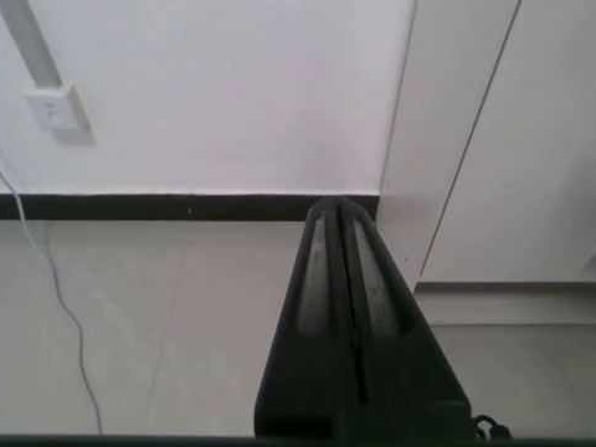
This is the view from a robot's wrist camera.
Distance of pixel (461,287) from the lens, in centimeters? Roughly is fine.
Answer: 78
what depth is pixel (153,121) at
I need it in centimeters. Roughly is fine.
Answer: 74
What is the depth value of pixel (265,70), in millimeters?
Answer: 684
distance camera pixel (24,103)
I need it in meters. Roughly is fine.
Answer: 0.71
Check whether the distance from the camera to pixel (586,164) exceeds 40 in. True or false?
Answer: false
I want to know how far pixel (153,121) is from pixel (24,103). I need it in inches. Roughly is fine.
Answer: 9
